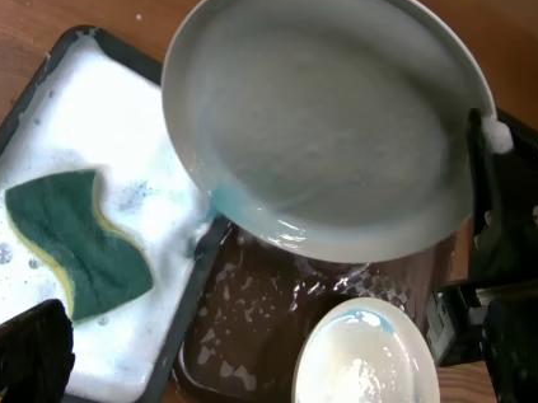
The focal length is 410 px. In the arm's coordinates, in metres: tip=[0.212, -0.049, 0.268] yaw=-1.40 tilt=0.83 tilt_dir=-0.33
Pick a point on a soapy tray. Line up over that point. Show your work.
Soapy tray: pixel (126, 112)
Going straight down, the gripper lands at: (124, 290)
Error right in the picture ≈ -0.010 m
Error up in the picture ≈ 0.149 m
Picture right, in the arm's axes = (cos(yaw), sin(yaw)) = (cos(-1.40), sin(-1.40)) = (0.170, -0.985)
Picture up, in the arm's axes = (-sin(yaw), cos(yaw)) = (0.985, 0.170)
Move = error right × picture right + error up × picture up = -0.010 × (0.170, -0.985) + 0.149 × (0.985, 0.170) = (0.145, 0.035) m
Target = tip + move = (0.212, -0.049) + (0.145, 0.035) = (0.357, -0.014) m
Length of the move = √(0.145² + 0.035²) = 0.149 m
Already lined up (within 0.02 m)? 0.149 ≥ 0.02, so no
